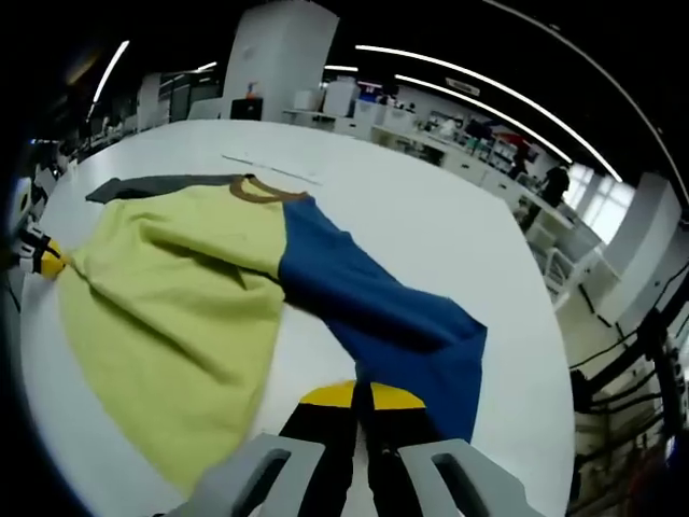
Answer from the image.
Prompt: How far is the spot at pixel (333, 218) from me, looking through this camera? No need to be exact. Write numbers in words.
Response: Twenty-nine centimetres

Prompt: By what amount is the brown collar at (258, 192) deeper than the blue sleeve at (388, 312)? No need to be exact. Write numbers in words.
Response: Twelve centimetres

Prompt: Estimate the camera's range to the spot at pixel (270, 219). No need to be exact. Write numbers in words.
Response: Twenty-five centimetres

Prompt: Find the depth of the spot at pixel (436, 217). No need to be exact. Write numbers in words.
Response: Thirty-eight centimetres

